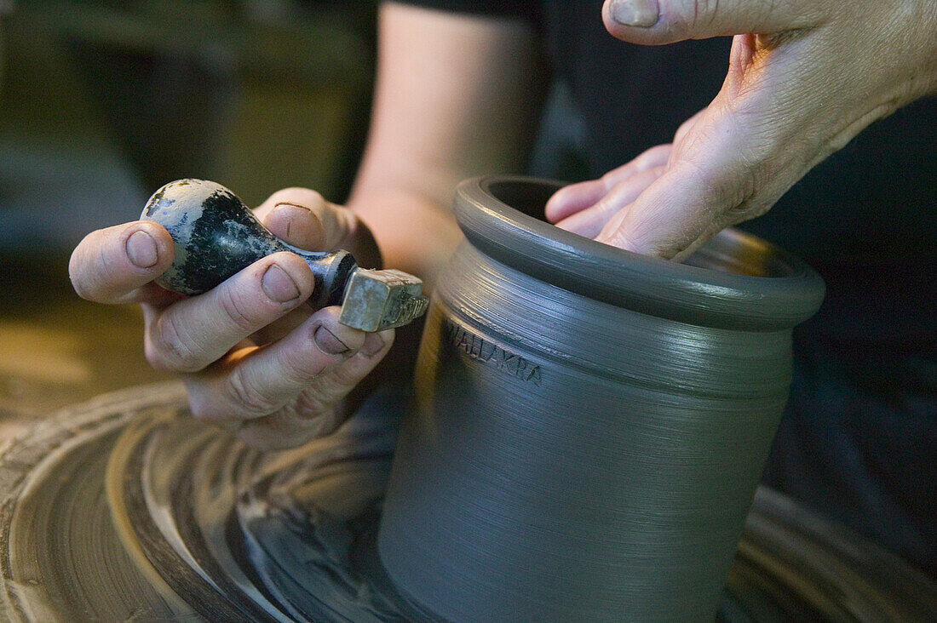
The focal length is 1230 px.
- What depth does the camera see the pot lip at (636, 268) at? Tell me briefly.
- Around 38.8 centimetres.
- Find the distance between the pottery stamp tool at (247, 241) and the camera. Tell me briefly.
- 41.5 centimetres, roughly.
- How distant is the pottery stamp tool at (247, 241) from the pot lip at (636, 268)? Tell me briefly.
- ~13.1 centimetres
- I'd like the distance from the camera to the spot at (582, 208). Answer in a sentence.
- The spot at (582, 208) sits about 51.1 centimetres away.
- Estimate depth: the spot at (751, 321). Tell me briefly.
- Roughly 40.3 centimetres.
- Compute the depth of the spot at (269, 369) in camera coordinates. Tell me briefly.
- 42.9 centimetres or so.
- If you measured straight from the spot at (351, 512) to the spot at (269, 369) with a ruler, what would you get? Answer in a sentence.
- I'd say 9.3 centimetres.
